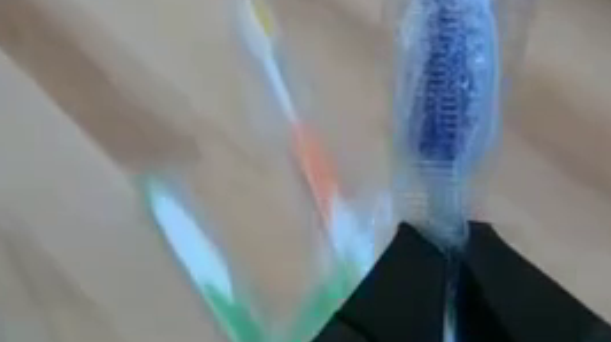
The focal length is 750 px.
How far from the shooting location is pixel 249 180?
31.4 centimetres

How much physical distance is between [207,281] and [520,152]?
13.5 cm

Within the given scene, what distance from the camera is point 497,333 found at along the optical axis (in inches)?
2.94

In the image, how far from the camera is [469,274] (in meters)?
0.087

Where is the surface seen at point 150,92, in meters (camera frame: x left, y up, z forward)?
(0.070, 0.036, 0.348)

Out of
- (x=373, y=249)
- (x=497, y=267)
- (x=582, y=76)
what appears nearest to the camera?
(x=497, y=267)

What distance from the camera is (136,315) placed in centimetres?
29.0

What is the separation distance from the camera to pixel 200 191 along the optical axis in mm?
314

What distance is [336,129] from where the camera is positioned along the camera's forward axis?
1.053ft

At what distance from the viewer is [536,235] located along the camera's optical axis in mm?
281

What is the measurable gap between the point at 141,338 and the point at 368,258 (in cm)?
8.9

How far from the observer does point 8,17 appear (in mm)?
388

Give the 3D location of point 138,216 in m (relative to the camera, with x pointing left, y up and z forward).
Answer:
(0.067, -0.018, 0.312)

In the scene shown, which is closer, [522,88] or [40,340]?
[40,340]

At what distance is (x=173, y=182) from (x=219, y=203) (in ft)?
0.074

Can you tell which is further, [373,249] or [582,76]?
[582,76]

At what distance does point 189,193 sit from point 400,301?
24.1 cm

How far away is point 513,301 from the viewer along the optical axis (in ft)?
0.255

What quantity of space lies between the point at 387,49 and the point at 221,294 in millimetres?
135

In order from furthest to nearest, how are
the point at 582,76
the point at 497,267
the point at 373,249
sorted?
the point at 582,76 → the point at 373,249 → the point at 497,267

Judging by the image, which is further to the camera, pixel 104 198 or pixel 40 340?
pixel 104 198

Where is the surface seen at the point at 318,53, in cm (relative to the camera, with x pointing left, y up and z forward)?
(-0.7, 5.5, 34.6)

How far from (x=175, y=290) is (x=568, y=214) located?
6.06 inches
